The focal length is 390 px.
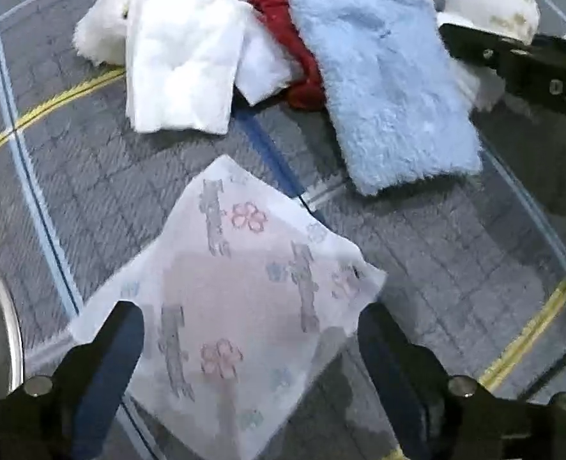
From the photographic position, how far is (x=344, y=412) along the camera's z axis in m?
0.138

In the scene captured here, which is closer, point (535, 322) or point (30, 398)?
point (30, 398)

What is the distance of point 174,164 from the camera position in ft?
0.540

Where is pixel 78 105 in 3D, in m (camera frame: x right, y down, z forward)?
(-0.102, -0.062, 0.170)

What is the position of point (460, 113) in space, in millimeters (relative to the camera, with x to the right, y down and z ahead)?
(76, -47, 148)

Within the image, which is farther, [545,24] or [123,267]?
[545,24]

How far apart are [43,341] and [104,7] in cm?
15.0

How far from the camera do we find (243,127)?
0.570 ft

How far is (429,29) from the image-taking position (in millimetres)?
153

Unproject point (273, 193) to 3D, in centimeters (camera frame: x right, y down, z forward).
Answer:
(-0.4, -1.5, 16.3)

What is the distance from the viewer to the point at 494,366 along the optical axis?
0.149m

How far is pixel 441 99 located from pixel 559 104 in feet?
0.173

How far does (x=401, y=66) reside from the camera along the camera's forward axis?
0.147 metres

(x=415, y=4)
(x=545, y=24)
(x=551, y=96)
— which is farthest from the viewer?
(x=545, y=24)

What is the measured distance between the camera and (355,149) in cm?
15.0

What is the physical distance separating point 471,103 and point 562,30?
0.184 meters

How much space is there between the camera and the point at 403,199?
169 mm

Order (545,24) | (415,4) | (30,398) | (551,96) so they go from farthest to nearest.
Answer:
(545,24), (415,4), (551,96), (30,398)

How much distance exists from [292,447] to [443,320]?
79 mm

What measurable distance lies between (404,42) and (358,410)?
0.492 feet

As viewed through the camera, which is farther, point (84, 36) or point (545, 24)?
point (545, 24)

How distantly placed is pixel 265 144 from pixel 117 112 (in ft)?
0.242

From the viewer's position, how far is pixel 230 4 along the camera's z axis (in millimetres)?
142
